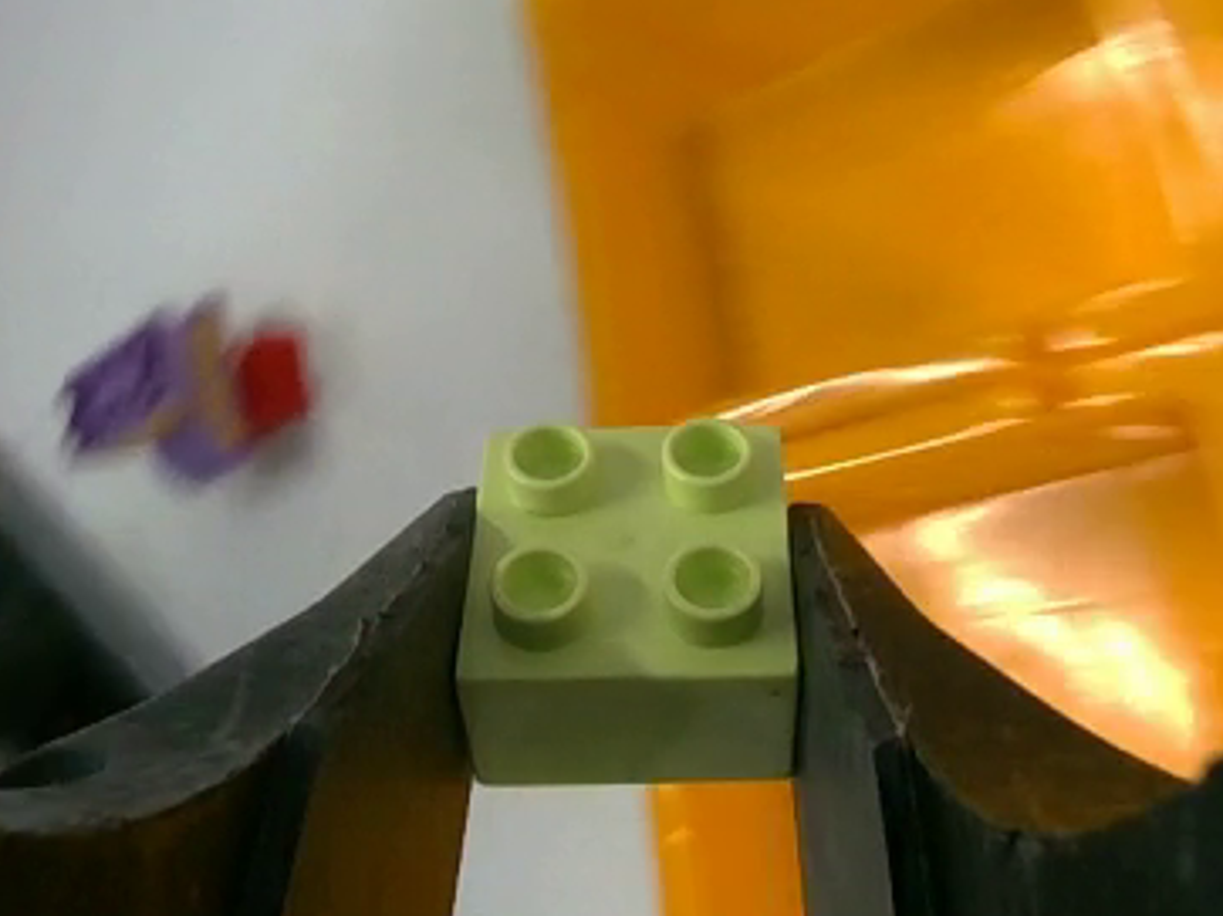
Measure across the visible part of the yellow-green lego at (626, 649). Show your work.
Real span ≈ 3.6 cm
Edge pixels: (626, 430), (626, 782)
Span in the image = 782 - 430 = 352 px
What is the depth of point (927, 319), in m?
0.320
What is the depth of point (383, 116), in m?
0.462
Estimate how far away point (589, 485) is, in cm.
13.4
